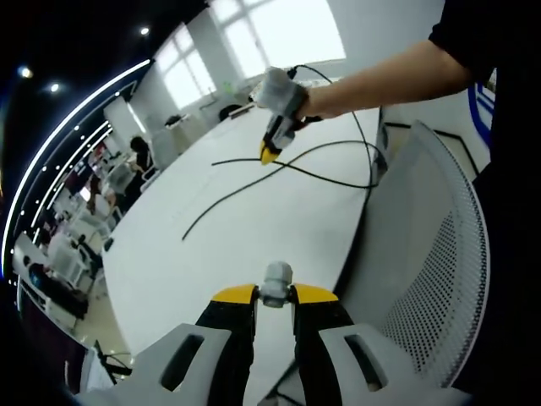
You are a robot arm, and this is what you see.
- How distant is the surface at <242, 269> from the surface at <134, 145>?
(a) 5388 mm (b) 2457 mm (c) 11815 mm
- (b) 2457 mm
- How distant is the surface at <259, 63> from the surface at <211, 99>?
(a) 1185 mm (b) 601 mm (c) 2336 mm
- (a) 1185 mm
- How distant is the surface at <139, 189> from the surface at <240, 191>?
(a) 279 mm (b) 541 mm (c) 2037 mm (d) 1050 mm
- (c) 2037 mm
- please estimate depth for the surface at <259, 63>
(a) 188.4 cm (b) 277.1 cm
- (a) 188.4 cm
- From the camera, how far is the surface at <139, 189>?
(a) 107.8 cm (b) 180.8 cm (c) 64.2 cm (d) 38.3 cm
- (b) 180.8 cm
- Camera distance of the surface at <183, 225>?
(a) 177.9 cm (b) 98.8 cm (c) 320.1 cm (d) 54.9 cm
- (d) 54.9 cm
